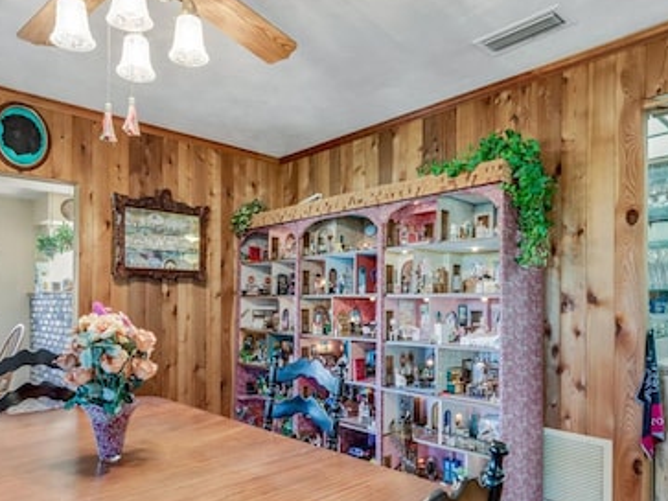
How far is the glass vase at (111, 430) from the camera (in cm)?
158.4
